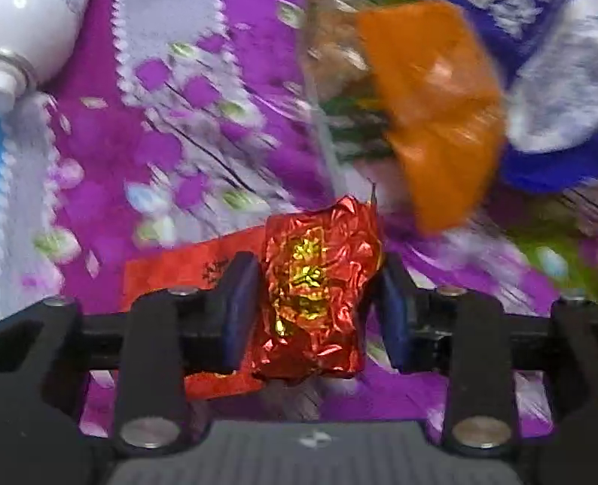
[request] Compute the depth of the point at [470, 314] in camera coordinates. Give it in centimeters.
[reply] 9.8 cm from the camera.
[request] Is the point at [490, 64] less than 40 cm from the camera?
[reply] yes
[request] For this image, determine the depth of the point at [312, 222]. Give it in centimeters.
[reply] That's 15.6 cm.
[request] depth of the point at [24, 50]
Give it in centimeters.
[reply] The depth is 22.7 cm.
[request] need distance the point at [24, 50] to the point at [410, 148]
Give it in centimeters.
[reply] Around 17.9 cm.
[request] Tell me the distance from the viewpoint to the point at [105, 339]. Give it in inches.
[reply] About 3.8 in from the camera.
